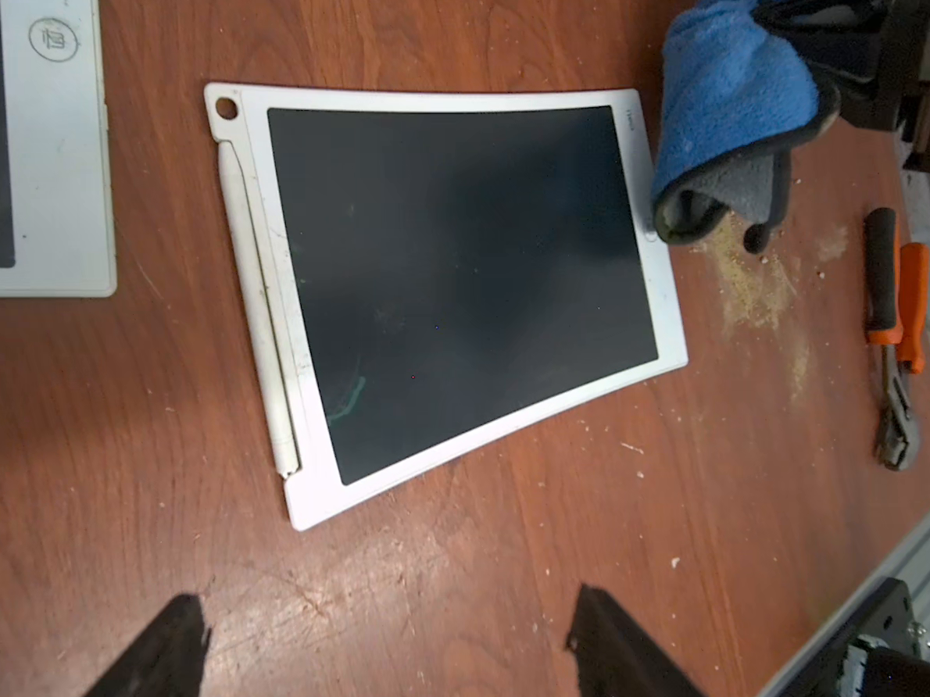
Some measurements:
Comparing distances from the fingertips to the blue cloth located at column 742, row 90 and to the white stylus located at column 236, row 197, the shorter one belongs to the white stylus.
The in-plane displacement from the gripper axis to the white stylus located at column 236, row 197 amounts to 5.8 cm to the left and 3.5 cm up.
